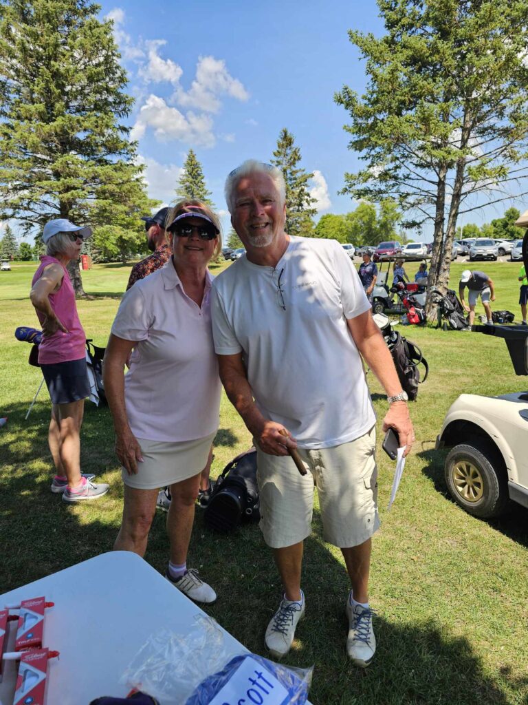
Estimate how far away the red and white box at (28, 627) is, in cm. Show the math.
Endpoints: (32, 598), (28, 648)
Actual size: about 12.7 cm
Size in pixels = sqrt((32 - 28)^2 + (648 - 598)^2) = 50 px
Focal length: about 440 px
Distance = focal length * actual size / size in pixels = 440 * 12.7 / 50 = 111.8 cm
